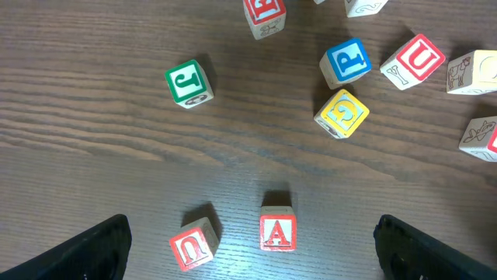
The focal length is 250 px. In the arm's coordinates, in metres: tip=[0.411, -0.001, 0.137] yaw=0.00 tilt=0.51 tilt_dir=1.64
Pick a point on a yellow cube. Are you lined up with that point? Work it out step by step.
Yellow cube: at (341, 112)
Going straight down, the gripper lands at: (255, 184)
Error right in the image ≈ 0.072 m
Error up in the image ≈ 0.062 m
Image right, in the arm's axes = (cos(yaw), sin(yaw)) = (cos(0.00), sin(0.00)) = (1.000, 0.000)
Image up, in the arm's axes = (-sin(yaw), cos(yaw)) = (0.000, 1.000)
Move = error right * image right + error up * image up = 0.072 * (1.000, 0.000) + 0.062 * (0.000, 1.000) = (0.072, 0.062) m
Target = tip + move = (0.411, -0.001) + (0.072, 0.062) = (0.483, 0.061) m
Distance to move = sqrt(0.072^2 + 0.062^2) = 0.095 m
Lined up (within 0.02 m)? 0.095 >= 0.02, so no
